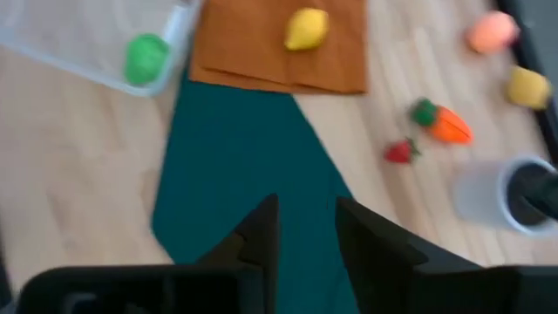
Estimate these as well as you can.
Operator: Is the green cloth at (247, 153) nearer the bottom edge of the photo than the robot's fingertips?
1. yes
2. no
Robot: 2
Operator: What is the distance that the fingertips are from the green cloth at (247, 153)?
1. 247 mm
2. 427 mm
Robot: 1
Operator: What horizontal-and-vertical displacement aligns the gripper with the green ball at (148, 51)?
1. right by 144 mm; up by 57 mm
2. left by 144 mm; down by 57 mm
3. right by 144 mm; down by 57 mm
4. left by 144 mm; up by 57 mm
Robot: 4
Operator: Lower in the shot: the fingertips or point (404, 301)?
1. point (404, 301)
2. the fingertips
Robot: 1
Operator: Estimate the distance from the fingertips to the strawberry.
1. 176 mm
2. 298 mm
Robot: 2
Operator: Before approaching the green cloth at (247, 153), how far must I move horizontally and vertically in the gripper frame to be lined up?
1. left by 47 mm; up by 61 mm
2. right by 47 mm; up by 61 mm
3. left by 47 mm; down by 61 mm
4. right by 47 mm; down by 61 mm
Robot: 3
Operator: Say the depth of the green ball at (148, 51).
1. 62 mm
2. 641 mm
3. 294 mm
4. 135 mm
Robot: 3
